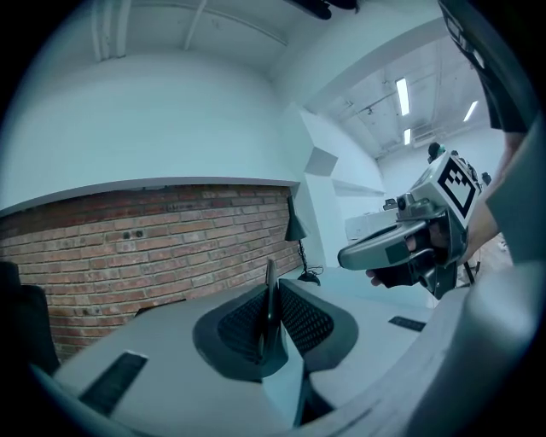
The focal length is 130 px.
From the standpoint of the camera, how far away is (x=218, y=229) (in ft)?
2.25

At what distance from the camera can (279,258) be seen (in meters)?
0.88

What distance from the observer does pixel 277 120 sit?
101.1 centimetres

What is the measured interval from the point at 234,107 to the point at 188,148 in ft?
1.72

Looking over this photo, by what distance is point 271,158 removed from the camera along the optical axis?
0.86 m

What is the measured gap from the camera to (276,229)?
36.17 inches

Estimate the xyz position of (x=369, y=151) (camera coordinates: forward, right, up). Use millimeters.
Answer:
(3877, 3693, 2481)

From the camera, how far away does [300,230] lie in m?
0.63

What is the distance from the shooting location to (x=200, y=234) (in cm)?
62.3

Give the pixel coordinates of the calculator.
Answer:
[270, 301]

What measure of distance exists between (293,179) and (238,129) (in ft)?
1.75

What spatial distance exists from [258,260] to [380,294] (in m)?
0.66

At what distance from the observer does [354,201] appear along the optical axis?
204.6 cm

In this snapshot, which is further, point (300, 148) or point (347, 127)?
point (347, 127)

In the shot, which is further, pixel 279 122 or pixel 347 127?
pixel 347 127

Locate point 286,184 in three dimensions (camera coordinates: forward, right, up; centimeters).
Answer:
(97.2, 10.5, 24.7)

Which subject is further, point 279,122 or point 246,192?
point 279,122

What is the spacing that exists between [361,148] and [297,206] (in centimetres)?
377.8
